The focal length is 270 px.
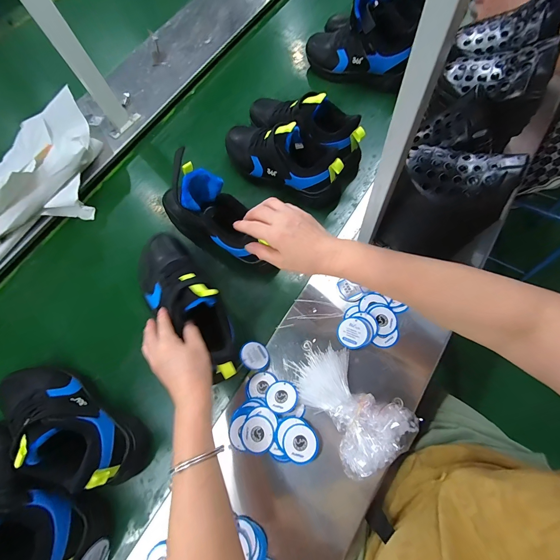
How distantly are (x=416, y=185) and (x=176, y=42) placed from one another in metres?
0.838

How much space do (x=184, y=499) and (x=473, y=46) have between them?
2.402 ft

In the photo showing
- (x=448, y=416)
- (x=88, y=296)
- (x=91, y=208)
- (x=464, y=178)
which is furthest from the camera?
(x=91, y=208)

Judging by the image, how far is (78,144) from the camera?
1.895 feet

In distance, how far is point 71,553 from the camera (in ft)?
1.186

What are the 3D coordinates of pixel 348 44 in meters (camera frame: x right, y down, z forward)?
(0.161, -0.550, 0.634)

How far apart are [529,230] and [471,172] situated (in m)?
1.148

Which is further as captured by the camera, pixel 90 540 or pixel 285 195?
pixel 285 195

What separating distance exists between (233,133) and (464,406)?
0.738 metres

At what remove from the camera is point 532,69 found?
1.159ft

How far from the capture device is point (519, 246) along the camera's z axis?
121.2cm

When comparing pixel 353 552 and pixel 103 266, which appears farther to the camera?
pixel 103 266

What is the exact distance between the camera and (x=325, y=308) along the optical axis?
1.540 feet

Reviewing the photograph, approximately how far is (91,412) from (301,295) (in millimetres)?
379

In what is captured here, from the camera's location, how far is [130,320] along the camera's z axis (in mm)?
551

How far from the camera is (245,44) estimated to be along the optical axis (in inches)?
29.87

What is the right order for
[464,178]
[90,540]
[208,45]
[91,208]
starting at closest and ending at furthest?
[464,178] < [90,540] < [91,208] < [208,45]

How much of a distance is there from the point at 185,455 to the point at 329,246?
0.291m

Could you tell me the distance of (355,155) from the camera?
54.6 centimetres

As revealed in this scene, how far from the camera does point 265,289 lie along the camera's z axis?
516mm

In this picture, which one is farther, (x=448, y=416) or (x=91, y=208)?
(x=91, y=208)

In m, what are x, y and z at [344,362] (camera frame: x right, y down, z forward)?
(0.097, 0.123, 0.406)

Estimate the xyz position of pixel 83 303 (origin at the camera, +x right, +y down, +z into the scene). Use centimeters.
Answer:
(-39.2, 4.7, 54.1)
